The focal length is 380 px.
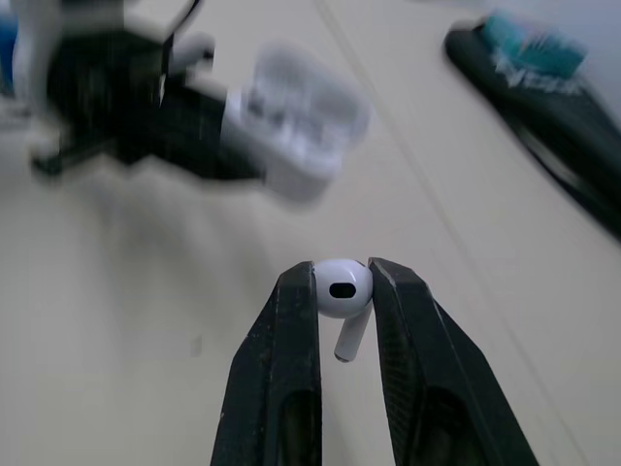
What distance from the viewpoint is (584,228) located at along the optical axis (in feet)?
1.418

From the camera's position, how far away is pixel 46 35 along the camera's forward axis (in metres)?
0.149

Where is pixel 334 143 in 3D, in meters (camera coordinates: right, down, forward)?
(0.009, -0.036, 0.148)

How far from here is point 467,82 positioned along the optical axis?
586 millimetres

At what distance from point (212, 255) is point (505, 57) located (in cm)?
54.6

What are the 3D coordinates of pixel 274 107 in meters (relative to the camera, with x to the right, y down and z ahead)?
(-0.015, -0.050, 0.145)

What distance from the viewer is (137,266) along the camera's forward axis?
258 mm

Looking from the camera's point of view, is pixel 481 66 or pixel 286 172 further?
pixel 481 66

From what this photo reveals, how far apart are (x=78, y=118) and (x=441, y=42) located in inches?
26.09

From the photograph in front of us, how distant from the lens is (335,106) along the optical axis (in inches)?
5.78

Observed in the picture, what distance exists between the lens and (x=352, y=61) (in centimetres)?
52.7

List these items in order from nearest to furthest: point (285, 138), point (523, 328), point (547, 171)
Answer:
point (285, 138) < point (523, 328) < point (547, 171)

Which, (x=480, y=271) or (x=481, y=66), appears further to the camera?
(x=481, y=66)

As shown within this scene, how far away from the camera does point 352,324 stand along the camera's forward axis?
0.104 m

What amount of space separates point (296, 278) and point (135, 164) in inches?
5.42

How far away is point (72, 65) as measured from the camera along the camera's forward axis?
15.4 cm

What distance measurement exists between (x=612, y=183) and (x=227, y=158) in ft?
1.437

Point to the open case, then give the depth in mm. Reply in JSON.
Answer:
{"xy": [300, 115], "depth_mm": 147}
